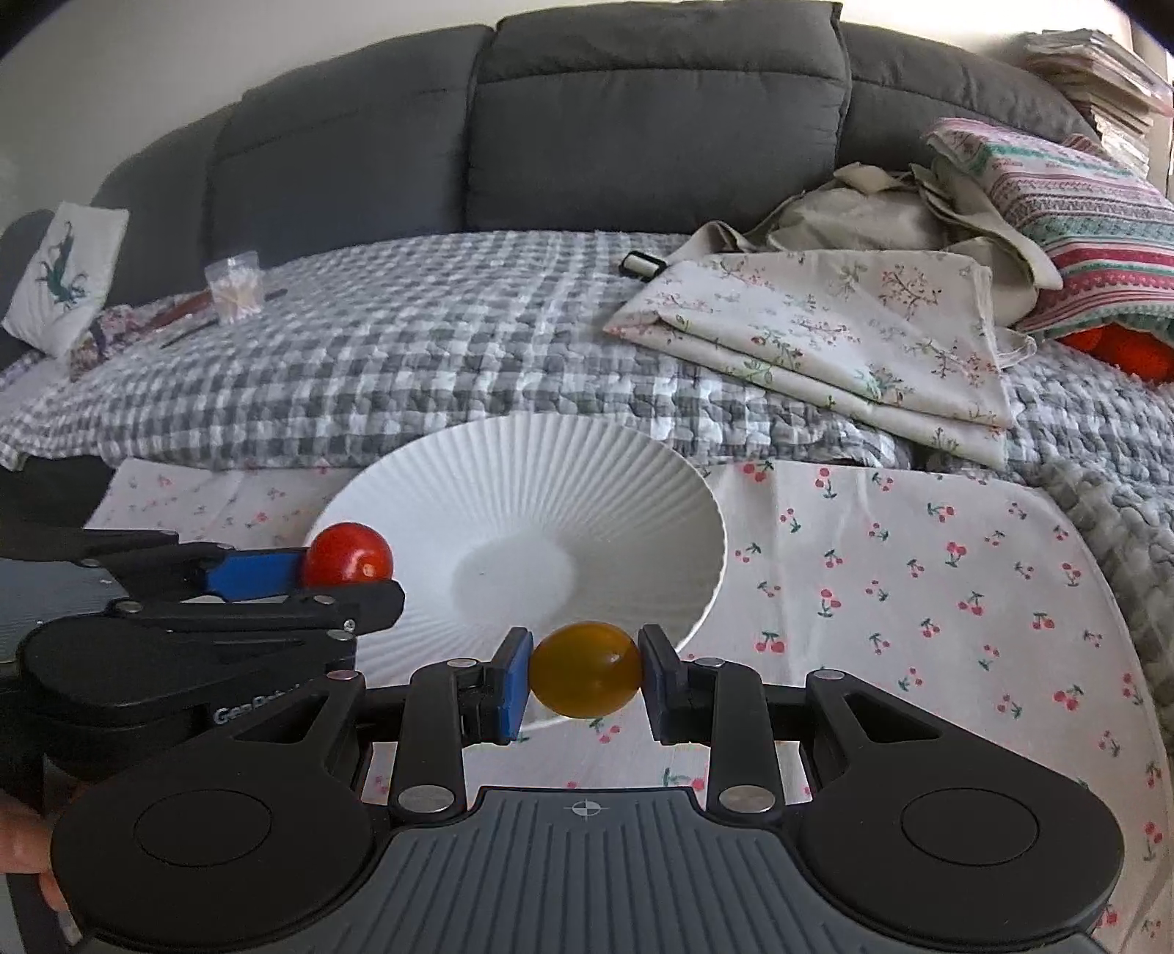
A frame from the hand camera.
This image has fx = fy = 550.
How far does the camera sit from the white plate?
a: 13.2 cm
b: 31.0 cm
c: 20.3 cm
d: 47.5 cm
b
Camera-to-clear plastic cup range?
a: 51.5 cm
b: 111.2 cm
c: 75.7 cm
a
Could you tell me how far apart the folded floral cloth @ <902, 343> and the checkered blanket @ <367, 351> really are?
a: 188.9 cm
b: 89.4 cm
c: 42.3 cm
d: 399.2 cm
c
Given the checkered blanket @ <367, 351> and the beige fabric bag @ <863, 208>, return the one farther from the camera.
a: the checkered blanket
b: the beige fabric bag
b
